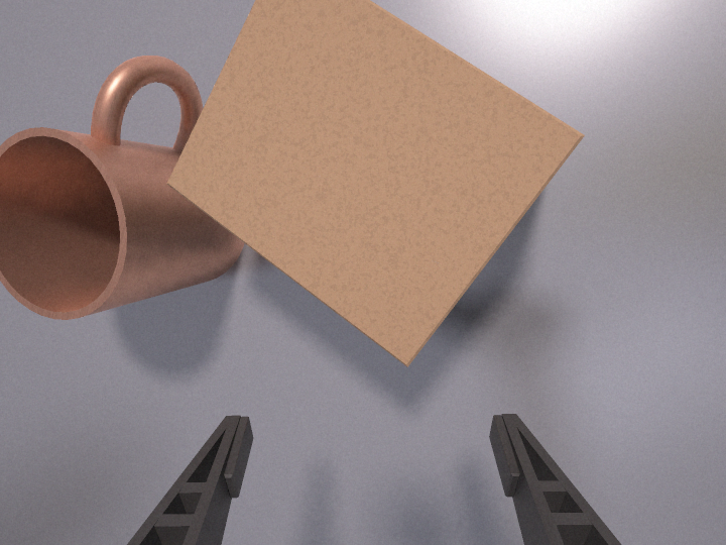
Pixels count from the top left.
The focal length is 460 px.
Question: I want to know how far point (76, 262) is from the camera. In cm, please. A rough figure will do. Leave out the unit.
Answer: 21

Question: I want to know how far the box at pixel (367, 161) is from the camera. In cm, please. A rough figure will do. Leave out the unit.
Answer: 14

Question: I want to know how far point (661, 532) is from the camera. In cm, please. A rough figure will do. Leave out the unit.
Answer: 20

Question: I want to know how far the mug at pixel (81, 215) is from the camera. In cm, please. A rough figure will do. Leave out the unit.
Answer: 22

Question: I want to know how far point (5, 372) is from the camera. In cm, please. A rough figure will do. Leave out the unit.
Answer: 31

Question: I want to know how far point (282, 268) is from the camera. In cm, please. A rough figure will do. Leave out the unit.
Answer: 15

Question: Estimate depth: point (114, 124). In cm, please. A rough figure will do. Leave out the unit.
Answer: 17

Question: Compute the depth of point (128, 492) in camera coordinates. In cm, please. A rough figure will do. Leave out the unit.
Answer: 29

